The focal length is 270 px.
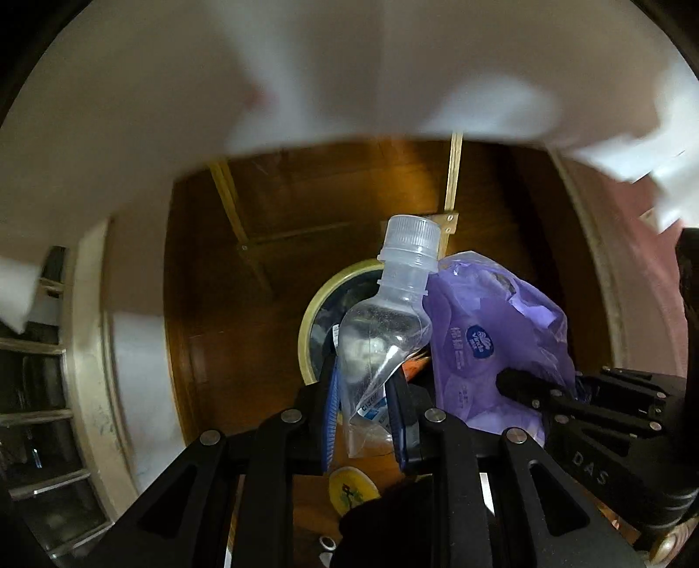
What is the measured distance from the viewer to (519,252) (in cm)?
62.9

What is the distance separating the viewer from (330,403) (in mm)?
85

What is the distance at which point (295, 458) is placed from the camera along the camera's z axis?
63 mm

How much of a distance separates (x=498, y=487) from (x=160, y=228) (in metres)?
0.789

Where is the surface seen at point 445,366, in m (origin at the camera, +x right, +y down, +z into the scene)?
(0.049, 0.038, 0.147)

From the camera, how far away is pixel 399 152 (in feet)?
2.276

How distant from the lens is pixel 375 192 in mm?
668

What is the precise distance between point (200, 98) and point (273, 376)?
1.956 feet

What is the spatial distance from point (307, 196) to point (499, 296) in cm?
63.2

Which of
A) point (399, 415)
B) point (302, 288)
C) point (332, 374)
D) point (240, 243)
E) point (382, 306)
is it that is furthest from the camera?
point (302, 288)

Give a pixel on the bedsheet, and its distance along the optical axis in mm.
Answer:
[306, 79], 68 mm

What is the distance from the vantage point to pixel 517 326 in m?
0.129

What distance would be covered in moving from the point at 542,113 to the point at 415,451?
0.480 feet

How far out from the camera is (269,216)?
2.148 ft

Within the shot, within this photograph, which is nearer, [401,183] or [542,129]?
[542,129]

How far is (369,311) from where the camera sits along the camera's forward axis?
12.3 cm

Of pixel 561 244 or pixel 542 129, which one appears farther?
pixel 561 244

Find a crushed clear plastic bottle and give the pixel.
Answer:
(385,323)

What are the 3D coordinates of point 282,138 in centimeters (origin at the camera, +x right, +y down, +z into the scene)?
(-3.5, -7.2, 10.1)
